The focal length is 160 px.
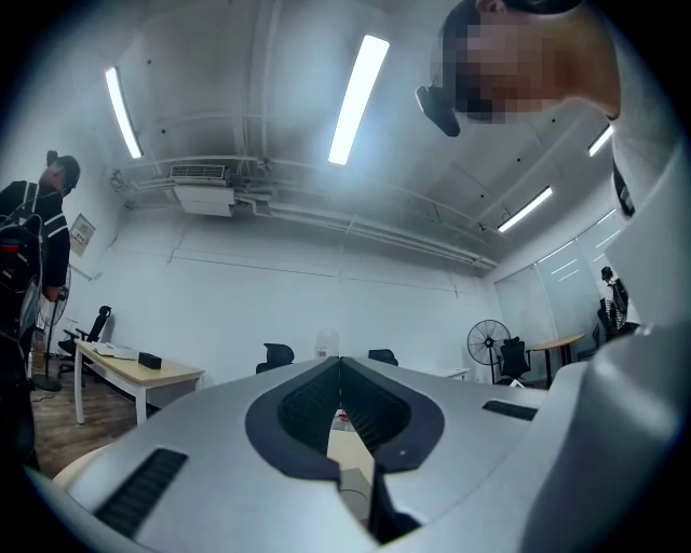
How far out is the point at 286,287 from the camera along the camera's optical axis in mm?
2145

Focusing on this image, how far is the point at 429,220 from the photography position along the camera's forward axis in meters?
2.889

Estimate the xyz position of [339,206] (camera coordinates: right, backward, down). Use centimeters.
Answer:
(-7.5, -268.0, -122.1)

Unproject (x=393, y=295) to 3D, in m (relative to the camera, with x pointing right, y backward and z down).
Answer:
(0.794, -2.525, 0.292)

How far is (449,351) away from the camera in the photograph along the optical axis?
2374mm

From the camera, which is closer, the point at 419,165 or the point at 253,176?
the point at 253,176

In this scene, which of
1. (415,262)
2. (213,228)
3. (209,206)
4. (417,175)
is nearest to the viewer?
(209,206)

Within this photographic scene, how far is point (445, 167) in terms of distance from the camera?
224.5cm

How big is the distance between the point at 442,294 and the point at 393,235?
1.543 metres

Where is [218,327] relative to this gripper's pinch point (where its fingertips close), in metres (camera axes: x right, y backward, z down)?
(-1.554, -1.562, 0.573)

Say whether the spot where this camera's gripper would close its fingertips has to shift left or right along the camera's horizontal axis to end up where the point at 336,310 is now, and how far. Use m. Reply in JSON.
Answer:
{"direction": "left", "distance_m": 0.111}

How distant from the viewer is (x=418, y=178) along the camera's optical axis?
2.498 m

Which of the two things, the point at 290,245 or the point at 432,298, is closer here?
the point at 290,245

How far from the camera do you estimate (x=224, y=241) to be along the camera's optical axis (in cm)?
215.3

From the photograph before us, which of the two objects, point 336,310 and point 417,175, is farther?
point 417,175

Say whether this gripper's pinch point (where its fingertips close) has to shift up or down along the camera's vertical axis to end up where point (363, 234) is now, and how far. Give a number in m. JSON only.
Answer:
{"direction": "up", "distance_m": 0.699}

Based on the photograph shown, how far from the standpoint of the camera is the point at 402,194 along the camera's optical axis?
2.759 m

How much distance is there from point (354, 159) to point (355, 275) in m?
1.847

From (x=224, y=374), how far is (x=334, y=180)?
312.2cm

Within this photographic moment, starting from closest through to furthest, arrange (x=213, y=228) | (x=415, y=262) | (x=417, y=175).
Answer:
(x=213, y=228), (x=417, y=175), (x=415, y=262)

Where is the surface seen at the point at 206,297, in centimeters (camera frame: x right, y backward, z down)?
(-181.0, -176.8, 27.0)

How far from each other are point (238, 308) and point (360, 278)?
1.773 meters

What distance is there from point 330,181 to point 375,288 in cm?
188.0

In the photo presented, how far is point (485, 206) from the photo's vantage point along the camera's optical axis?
9.292 ft

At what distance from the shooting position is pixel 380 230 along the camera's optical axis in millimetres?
2381

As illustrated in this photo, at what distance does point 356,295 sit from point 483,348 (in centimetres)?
237.6

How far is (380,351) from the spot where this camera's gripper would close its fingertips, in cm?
208.5
